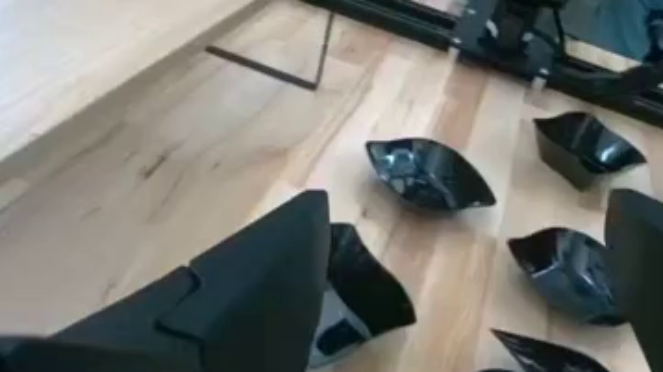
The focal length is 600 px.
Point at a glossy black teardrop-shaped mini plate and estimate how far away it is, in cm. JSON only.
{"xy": [432, 176], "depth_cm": 49.2}
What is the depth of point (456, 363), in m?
0.37
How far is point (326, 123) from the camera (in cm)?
54.6
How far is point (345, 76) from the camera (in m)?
0.62
